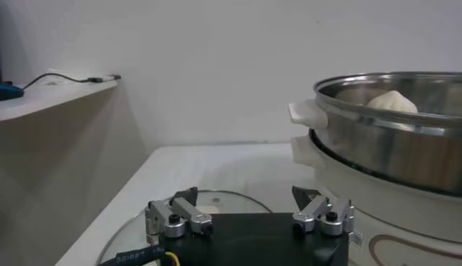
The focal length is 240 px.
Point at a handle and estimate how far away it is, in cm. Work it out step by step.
Pixel: (308, 116)
Edge pixels: (290, 114), (326, 114)
Size in pixels = 326 - 290 = 36 px
Physical size ≈ 4.7 cm
Distance = focal length · physical size / size in pixels = 240 · 4.7 / 36 = 31.3 cm
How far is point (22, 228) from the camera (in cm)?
93.2
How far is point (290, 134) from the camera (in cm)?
69.7
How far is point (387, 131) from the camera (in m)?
0.229
